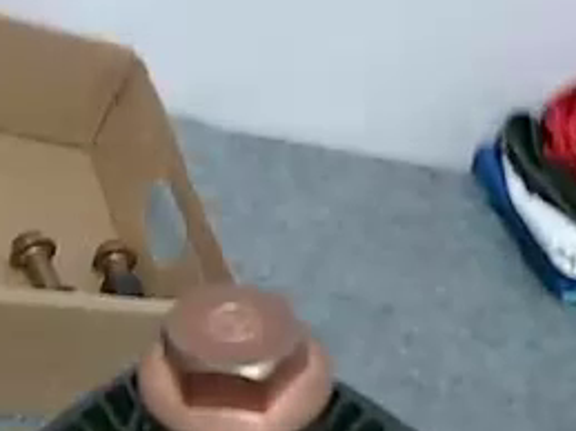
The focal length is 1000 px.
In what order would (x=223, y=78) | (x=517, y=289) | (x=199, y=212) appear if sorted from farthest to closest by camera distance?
(x=517, y=289)
(x=223, y=78)
(x=199, y=212)

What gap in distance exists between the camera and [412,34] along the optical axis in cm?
65.3

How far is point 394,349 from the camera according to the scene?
1.796 ft

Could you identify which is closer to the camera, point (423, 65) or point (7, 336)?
point (7, 336)

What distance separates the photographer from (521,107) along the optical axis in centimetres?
74.9

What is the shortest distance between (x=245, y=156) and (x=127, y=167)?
0.13 m

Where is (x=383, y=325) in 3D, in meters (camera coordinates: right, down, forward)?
(0.054, 0.062, 0.561)

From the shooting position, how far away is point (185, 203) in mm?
458

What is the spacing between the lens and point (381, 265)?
0.61 m

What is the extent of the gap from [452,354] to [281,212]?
130mm

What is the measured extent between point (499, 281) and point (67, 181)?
0.985 ft

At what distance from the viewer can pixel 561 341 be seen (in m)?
0.65

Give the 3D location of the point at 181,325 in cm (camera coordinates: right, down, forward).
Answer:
(-1.3, 1.3, 11.9)

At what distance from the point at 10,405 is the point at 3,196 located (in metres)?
0.13

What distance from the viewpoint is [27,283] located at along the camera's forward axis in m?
0.45

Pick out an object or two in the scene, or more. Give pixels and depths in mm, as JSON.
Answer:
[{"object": "copper bolt", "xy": [227, 361], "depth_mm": 114}]

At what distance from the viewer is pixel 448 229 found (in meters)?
0.69

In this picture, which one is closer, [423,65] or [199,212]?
[199,212]
